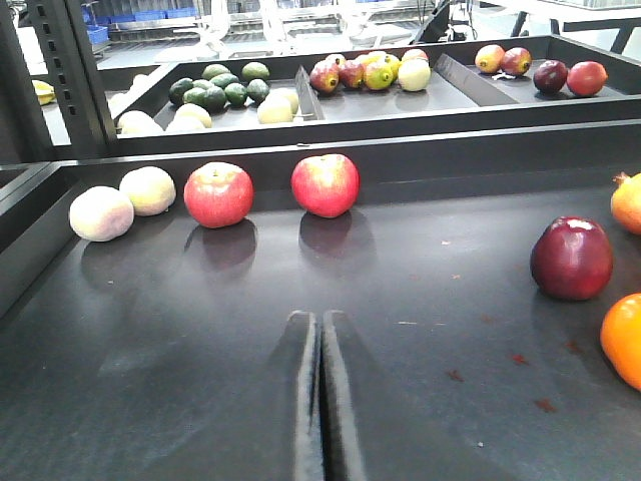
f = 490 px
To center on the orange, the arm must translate right.
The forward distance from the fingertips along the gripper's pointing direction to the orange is 24 cm.
